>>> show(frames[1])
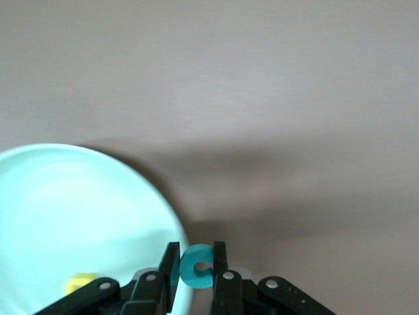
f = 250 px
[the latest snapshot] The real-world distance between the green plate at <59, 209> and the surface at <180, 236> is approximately 10.6 cm.
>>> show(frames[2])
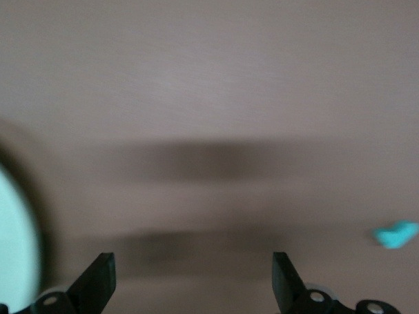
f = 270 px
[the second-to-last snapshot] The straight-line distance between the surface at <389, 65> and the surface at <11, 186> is 30.6 cm.
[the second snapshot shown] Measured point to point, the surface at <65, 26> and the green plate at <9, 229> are 14.8 cm apart.
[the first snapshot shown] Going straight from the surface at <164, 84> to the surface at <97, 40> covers 6.2 cm.
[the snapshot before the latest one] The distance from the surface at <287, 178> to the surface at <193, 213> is 8.1 cm.
